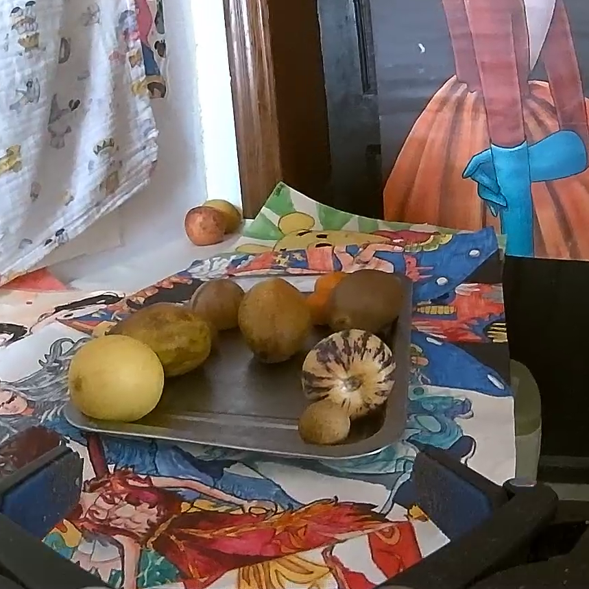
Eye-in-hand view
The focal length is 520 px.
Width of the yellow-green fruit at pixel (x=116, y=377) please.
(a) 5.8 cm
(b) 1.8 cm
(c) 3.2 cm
(a)
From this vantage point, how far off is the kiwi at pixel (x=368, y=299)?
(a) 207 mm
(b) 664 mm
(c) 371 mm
(c)
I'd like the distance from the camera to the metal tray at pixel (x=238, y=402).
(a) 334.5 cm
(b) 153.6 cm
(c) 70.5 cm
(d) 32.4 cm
(d)
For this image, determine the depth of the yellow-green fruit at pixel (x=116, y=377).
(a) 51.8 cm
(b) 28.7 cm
(b)
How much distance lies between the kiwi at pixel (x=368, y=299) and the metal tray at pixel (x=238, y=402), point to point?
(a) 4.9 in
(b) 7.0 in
(a)
